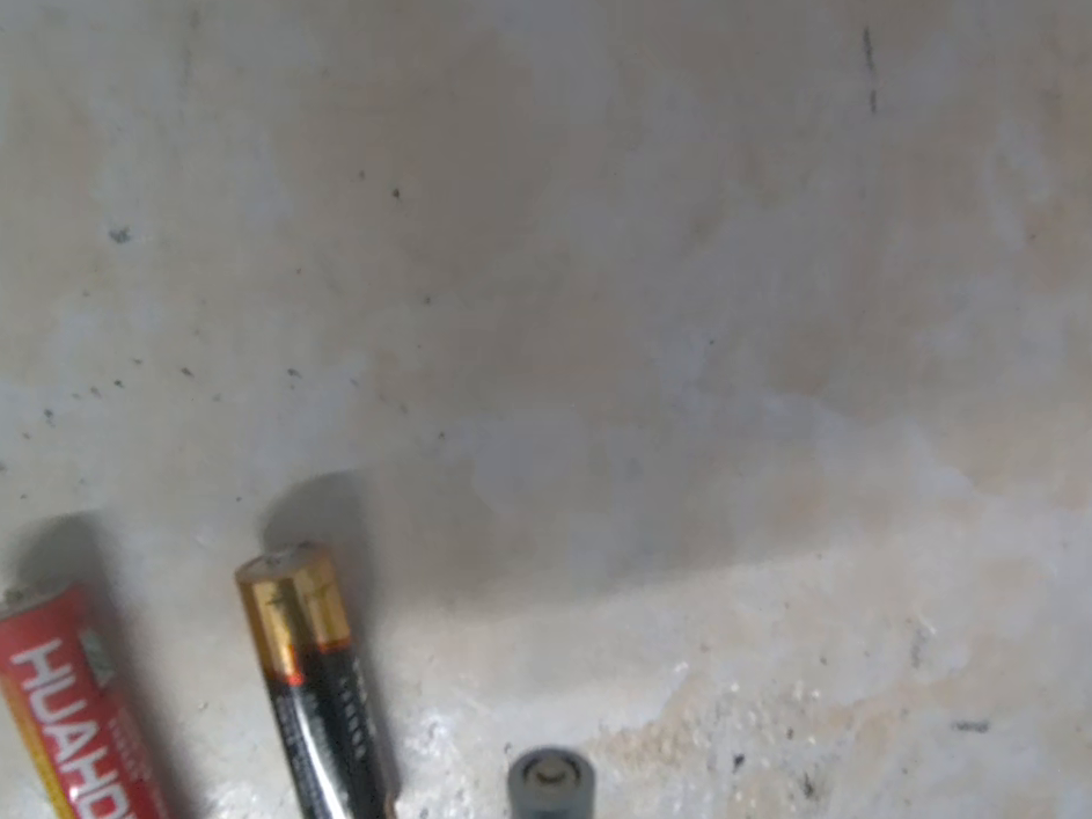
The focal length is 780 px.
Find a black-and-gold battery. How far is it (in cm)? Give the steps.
Pixel: (291, 587)
Edges: (278, 726), (368, 701)
Size in the image = sqrt((368 - 278)**2 + (726 - 701)**2) = 93 px
Physical size ~ 1.3 cm
Distance = focal length * physical size / size in the image = 780 * 1.3 / 93 = 10.9 cm
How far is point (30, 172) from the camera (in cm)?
10.5
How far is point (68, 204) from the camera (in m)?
0.107
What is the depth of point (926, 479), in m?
0.135
